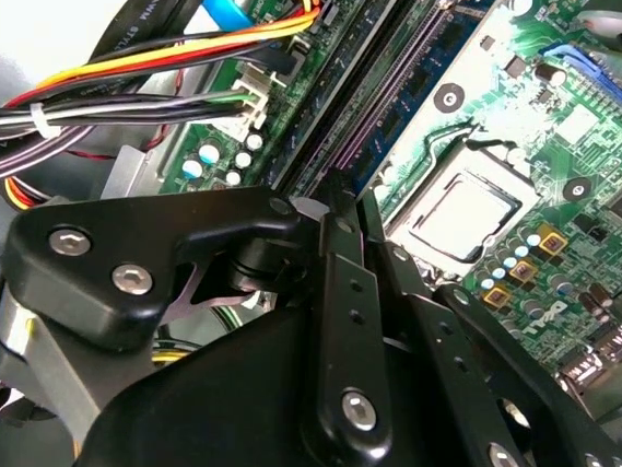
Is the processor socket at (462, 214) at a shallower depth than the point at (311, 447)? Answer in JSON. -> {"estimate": false}
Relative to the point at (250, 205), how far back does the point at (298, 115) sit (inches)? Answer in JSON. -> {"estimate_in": 1.9}
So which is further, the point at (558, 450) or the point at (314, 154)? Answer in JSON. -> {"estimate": "point at (314, 154)"}
